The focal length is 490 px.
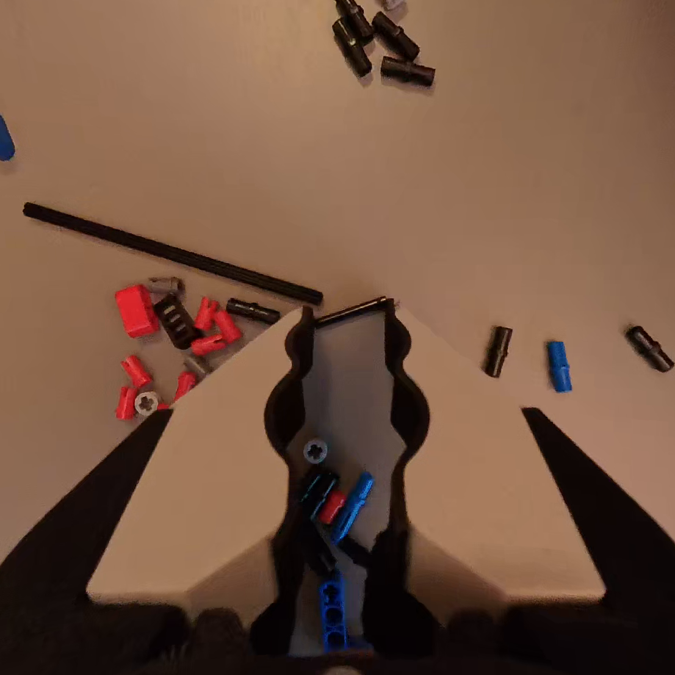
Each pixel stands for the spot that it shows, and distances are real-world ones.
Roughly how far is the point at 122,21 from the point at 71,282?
8.2 centimetres

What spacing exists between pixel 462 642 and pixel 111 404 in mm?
138

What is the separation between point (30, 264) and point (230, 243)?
0.064m

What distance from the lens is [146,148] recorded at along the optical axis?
158mm

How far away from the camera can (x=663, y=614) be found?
5.8 centimetres

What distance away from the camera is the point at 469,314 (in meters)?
0.155

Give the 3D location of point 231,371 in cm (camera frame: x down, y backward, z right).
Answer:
(0.7, -10.3, -2.2)

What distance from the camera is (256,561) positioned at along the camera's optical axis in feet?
0.219

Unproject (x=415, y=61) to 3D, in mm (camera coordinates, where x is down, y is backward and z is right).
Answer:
(-84, -153, 24)

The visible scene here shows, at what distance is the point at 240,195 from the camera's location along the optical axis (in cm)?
15.7

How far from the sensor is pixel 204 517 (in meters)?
0.072

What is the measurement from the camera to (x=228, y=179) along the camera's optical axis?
15.7 centimetres

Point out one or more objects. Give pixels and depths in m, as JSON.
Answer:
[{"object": "table", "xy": [524, 165], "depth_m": 0.153}, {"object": "long black axle", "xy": [169, 251], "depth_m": 0.154}, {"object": "short black axle", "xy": [353, 310], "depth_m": 0.152}]

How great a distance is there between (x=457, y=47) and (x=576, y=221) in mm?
64

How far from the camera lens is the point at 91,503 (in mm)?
74
